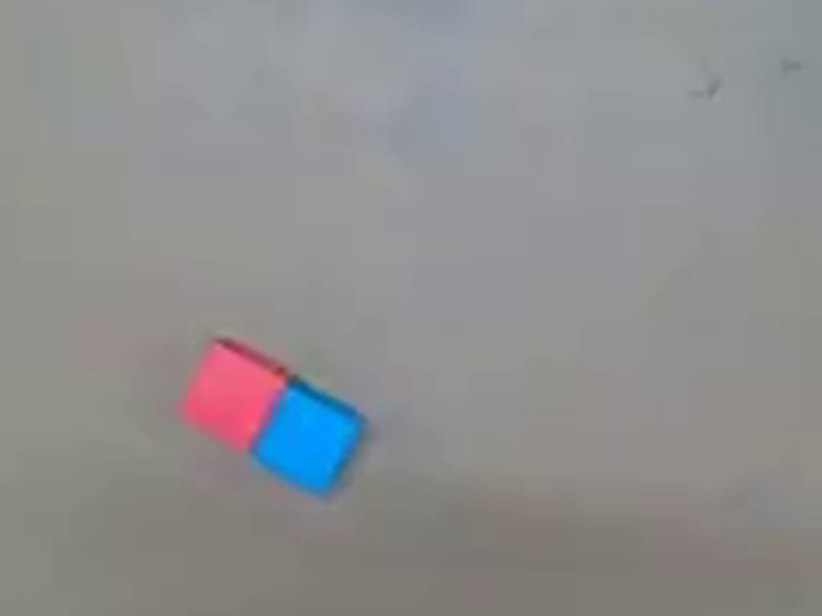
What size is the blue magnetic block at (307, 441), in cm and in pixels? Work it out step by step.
Real span ~ 3.8 cm
Endpoints: (288, 477), (331, 397)
Span in the image = sqrt((331 - 288)**2 + (477 - 397)**2) = 91 px
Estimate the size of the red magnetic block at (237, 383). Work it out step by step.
Real span ~ 3.7 cm
Endpoints: (212, 431), (254, 354)
Span in the image = sqrt((254 - 212)**2 + (431 - 354)**2) = 88 px
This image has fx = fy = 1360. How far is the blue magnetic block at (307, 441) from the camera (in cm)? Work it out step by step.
Distance from the camera = focal length * real span / span in the image = 1360 * 3.8 / 91 = 56.8 cm
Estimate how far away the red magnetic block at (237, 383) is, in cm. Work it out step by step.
Distance from the camera = focal length * real span / span in the image = 1360 * 3.7 / 88 = 57.2 cm
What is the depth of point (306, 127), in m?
0.586
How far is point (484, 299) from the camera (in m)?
0.592
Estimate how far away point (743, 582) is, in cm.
60.2
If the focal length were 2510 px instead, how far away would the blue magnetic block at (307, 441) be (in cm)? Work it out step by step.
Distance from the camera = focal length * real span / span in the image = 2510 * 3.8 / 91 = 104.8 cm
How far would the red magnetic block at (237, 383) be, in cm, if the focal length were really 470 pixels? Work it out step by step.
Distance from the camera = focal length * real span / span in the image = 470 * 3.7 / 88 = 19.8 cm
